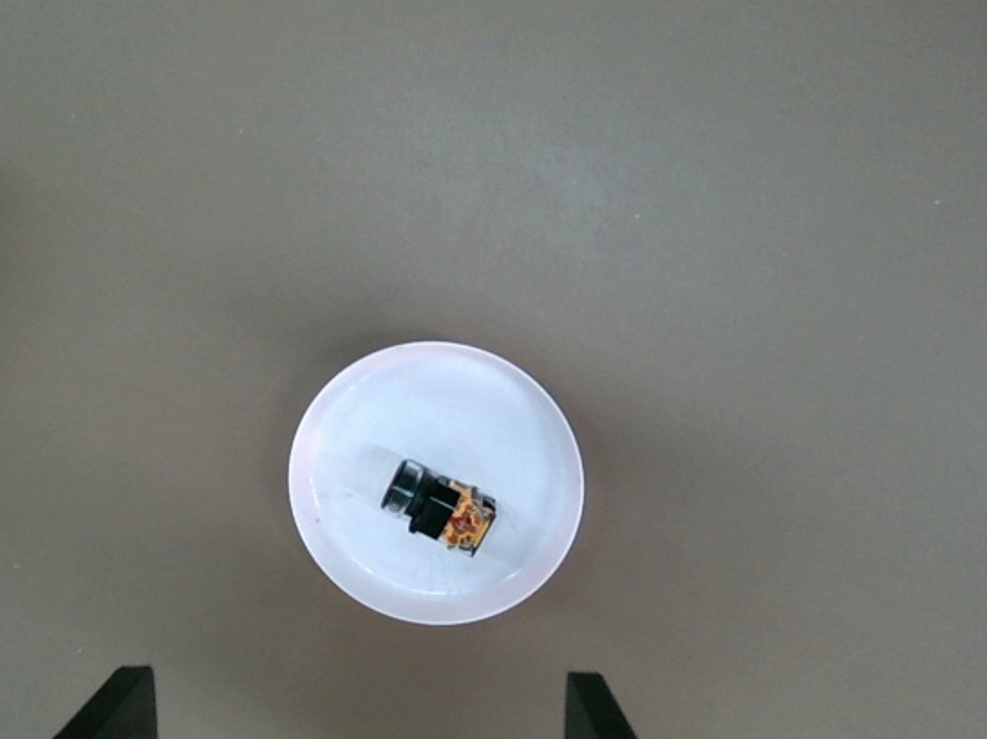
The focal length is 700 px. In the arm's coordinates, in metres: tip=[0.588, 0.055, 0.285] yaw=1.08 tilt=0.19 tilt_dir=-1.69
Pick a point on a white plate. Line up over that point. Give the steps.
White plate: pixel (454, 409)
Spot straight below the gripper: (469, 448)
Error right in the picture: about -0.010 m
Error up in the picture: about 0.025 m
Picture right, in the arm's axes = (cos(yaw), sin(yaw)) = (cos(1.08), sin(1.08)) = (0.471, 0.882)
Picture up, in the arm's axes = (-sin(yaw), cos(yaw)) = (-0.882, 0.471)
Move = error right * picture right + error up * picture up = -0.010 * (0.471, 0.882) + 0.025 * (-0.882, 0.471) = (-0.027, 0.003) m
New position = tip + move = (0.588, 0.055) + (-0.027, 0.003) = (0.561, 0.058) m
Length of the move = sqrt((-0.027)^2 + 0.003^2) = 0.027 m
Lined up before moving (within 0.02 m)? 0.027 >= 0.02, so no
